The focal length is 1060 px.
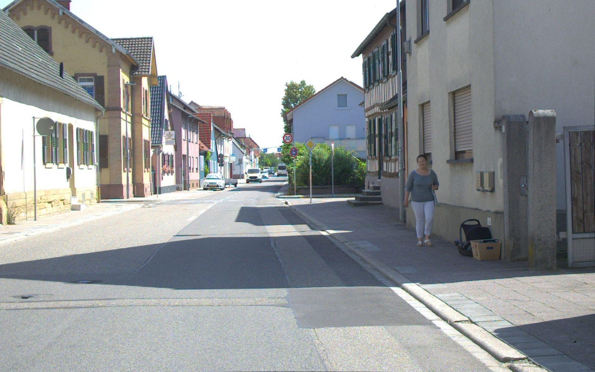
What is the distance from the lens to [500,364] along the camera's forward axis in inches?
325

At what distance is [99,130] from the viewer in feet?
156

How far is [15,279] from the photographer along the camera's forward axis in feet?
49.8

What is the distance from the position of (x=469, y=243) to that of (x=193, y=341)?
10095mm

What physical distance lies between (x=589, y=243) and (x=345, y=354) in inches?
248

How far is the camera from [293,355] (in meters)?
8.72

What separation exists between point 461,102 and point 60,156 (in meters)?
21.5

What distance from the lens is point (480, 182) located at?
702 inches

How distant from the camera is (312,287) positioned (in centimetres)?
1349

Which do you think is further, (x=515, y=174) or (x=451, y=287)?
(x=515, y=174)

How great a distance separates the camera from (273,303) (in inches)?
465

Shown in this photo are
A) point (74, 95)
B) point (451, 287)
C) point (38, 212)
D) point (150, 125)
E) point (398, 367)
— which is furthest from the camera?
point (150, 125)

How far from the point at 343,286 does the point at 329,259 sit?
3.99 m

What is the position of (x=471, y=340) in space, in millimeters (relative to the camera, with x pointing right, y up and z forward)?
(1552, -1389, 9377)

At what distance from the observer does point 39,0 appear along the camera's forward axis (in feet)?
193

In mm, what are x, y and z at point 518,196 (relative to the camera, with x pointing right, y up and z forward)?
(3190, -194, 15163)

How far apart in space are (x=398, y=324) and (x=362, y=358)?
1.76m

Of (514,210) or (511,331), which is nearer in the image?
(511,331)

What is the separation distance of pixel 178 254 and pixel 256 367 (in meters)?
10.8

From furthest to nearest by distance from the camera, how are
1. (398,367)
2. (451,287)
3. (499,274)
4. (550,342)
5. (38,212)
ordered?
(38,212) > (499,274) > (451,287) > (550,342) > (398,367)

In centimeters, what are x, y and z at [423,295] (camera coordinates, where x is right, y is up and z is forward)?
(149, -131, 1234)

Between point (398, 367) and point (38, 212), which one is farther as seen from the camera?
point (38, 212)

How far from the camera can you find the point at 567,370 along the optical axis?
25.2 feet
